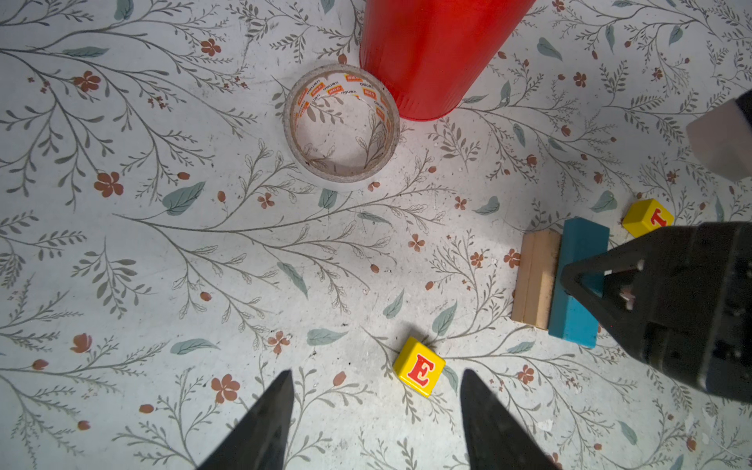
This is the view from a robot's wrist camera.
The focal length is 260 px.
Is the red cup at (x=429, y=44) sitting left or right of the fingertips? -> Right, no doubt.
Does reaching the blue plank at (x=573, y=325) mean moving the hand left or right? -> Should be right.
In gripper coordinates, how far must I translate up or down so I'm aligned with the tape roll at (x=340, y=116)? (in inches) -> In the tool frame, the vertical correction needed to align with the tape roll at (x=340, y=116) is 2.8 in up.
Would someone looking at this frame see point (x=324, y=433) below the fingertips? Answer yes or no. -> Yes.
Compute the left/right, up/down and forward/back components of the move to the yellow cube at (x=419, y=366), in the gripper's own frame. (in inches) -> Move the gripper 1.4 in to the right, 3.4 in down and 3.0 in forward.
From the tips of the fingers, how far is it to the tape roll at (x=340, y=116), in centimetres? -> The gap is 20.3 cm.
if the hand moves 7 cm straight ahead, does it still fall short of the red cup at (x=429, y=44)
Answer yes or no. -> Yes.
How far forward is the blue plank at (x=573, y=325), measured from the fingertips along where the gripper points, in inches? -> 3.4 in forward.
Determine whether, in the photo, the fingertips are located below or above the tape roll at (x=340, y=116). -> The fingertips appear below the tape roll at (x=340, y=116) in the photo.
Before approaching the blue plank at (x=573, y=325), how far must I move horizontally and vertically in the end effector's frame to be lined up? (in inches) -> The alignment correction needed for the blue plank at (x=573, y=325) in the tool frame is 5.9 in to the right and 2.3 in down.
